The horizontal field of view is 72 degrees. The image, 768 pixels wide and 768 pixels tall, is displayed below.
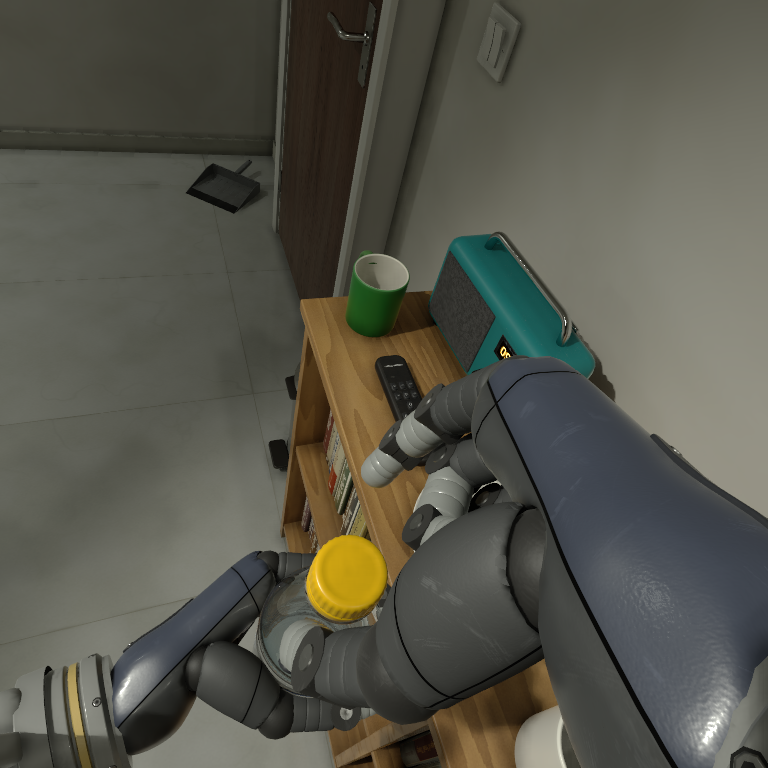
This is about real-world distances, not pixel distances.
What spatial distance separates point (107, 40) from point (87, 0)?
137mm

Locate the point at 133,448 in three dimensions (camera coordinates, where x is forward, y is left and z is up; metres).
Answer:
(1.517, 0.722, -0.186)

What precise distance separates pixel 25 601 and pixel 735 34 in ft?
5.30

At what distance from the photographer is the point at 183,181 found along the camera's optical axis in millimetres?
2358

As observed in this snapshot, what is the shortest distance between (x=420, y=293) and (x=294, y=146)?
47.51 inches

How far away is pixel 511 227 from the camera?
0.89 m

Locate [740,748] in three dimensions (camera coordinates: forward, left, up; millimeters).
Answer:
(54, -36, -37)

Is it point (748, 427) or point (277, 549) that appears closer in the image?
point (748, 427)

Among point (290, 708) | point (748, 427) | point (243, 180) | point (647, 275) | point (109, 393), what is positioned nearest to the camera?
point (290, 708)

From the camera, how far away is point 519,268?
69.4cm

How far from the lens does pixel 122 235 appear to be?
2.06 metres

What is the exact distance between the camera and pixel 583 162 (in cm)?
71.7

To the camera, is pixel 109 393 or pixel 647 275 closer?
pixel 647 275

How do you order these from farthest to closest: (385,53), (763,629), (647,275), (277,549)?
(277,549) > (385,53) > (647,275) > (763,629)

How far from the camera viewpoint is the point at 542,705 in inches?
20.20

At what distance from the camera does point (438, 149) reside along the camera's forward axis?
1085mm

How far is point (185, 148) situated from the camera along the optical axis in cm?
247.6

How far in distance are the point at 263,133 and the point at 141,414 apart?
5.327ft

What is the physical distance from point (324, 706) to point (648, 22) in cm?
74.2

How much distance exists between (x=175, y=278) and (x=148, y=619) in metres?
1.22

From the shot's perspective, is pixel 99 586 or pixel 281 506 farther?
pixel 281 506

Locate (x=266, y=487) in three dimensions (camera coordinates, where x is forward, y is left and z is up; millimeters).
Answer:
(1525, 340, -300)

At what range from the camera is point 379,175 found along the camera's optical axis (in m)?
1.24
